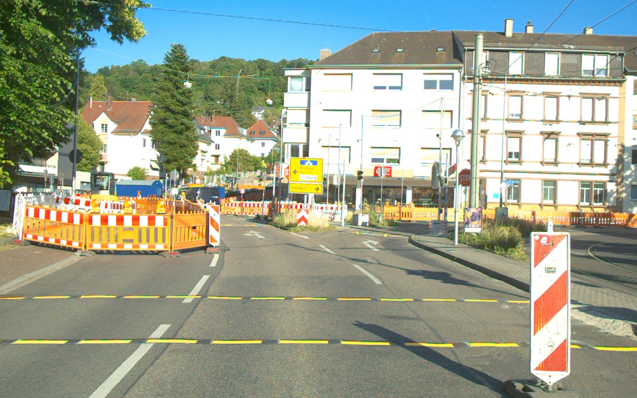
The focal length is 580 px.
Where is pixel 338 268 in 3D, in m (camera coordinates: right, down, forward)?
(0.44, 1.45, 12.78)

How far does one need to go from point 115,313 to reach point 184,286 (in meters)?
2.21

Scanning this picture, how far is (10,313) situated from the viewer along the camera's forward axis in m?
7.58

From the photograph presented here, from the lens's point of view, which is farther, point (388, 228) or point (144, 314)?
point (388, 228)

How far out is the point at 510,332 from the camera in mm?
6696

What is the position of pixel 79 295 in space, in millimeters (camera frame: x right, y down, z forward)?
(-3656, 1408, 8954)

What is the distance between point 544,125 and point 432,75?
33.0 ft

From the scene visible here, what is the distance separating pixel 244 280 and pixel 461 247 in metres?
9.34

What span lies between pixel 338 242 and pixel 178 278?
33.6 feet

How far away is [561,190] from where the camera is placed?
156 ft

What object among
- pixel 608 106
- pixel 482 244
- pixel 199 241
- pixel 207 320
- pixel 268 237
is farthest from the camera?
pixel 608 106

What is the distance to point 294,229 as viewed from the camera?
2637 cm

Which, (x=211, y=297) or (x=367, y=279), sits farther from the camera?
(x=367, y=279)

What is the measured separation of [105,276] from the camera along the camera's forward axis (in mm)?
11237

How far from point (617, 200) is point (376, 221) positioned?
25247mm

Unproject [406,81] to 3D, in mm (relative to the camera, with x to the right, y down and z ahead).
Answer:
(7349, -9401, 48541)

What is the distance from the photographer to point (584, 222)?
4135 cm

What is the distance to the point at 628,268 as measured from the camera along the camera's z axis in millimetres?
15315

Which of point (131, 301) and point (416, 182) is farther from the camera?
point (416, 182)

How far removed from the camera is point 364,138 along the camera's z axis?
49051 millimetres

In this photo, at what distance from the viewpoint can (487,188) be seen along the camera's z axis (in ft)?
156

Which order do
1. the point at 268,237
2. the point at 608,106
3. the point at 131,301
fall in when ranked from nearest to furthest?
the point at 131,301 → the point at 268,237 → the point at 608,106

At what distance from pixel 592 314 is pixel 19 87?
15774mm
